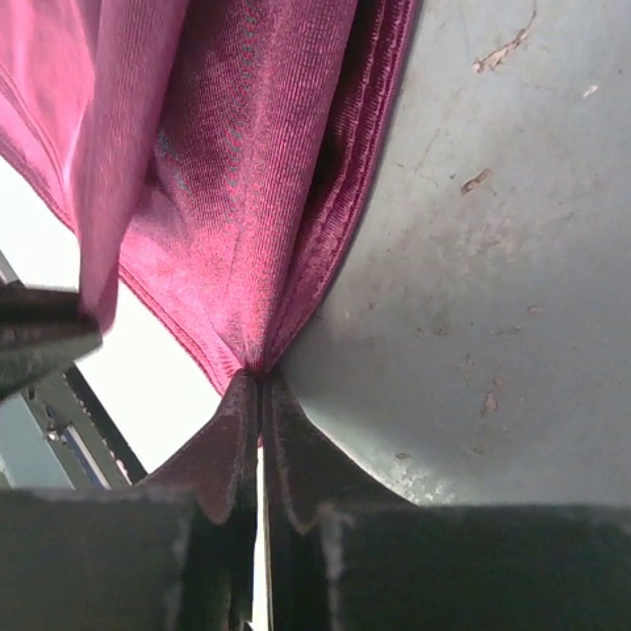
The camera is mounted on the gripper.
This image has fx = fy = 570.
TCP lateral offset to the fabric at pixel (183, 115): 0.7 inches to the left
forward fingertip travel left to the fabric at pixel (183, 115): 1.6 inches
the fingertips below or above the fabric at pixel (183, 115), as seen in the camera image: below
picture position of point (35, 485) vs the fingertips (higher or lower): lower
